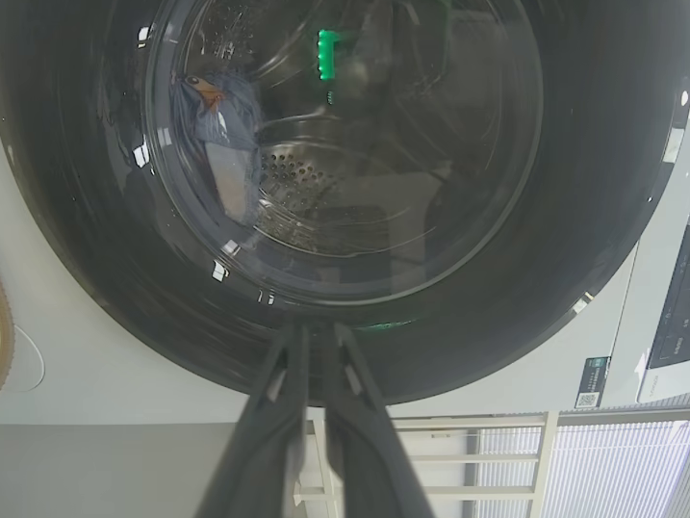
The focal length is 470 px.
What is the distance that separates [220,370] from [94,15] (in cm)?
27.4

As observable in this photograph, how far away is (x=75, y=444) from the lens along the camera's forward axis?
645 mm

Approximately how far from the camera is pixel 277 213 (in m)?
0.413

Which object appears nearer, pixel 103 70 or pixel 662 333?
pixel 103 70

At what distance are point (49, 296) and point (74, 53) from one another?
0.738 feet

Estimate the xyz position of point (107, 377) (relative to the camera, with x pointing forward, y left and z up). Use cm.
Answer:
(44.7, 23.4, -11.8)

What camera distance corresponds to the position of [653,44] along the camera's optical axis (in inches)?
10.88

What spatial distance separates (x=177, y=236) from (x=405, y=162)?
0.192m

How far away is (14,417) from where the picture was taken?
47.7 cm

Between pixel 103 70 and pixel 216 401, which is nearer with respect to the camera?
pixel 103 70

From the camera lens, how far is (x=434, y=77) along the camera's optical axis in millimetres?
346

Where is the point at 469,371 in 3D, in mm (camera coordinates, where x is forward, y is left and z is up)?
(388, -102, -93)

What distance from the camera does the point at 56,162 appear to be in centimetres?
30.8

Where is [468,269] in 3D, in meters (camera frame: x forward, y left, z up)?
(0.374, -0.097, -0.009)

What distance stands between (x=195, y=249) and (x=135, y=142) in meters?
0.095

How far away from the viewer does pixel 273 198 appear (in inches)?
16.19

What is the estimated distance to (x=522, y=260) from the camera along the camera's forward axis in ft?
1.183

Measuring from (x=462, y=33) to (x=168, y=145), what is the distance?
0.232 meters

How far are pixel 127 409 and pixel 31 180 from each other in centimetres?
26.1

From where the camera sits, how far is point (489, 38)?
0.321 metres

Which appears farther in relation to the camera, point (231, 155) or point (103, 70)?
point (231, 155)
